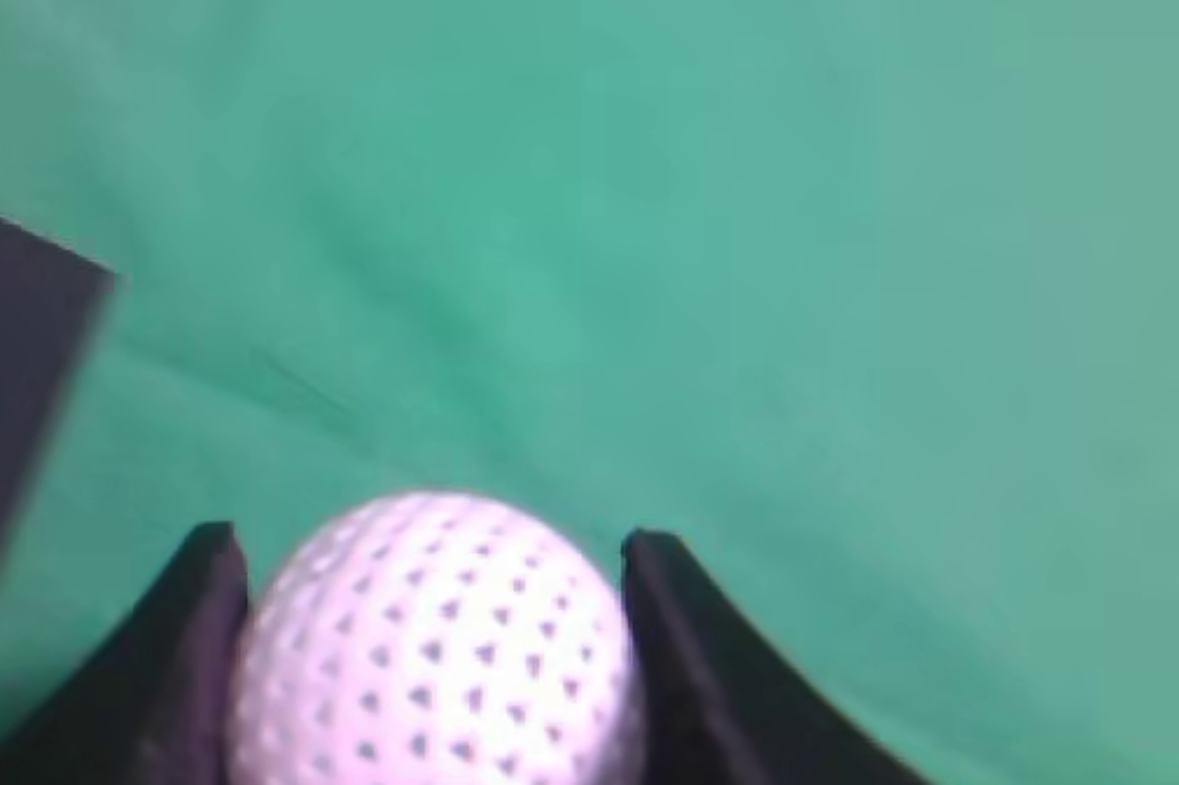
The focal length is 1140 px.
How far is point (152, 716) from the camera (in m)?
0.08
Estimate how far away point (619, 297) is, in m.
0.24
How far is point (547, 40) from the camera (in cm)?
25.0
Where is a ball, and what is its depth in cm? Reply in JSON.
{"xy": [435, 732], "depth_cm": 9.4}
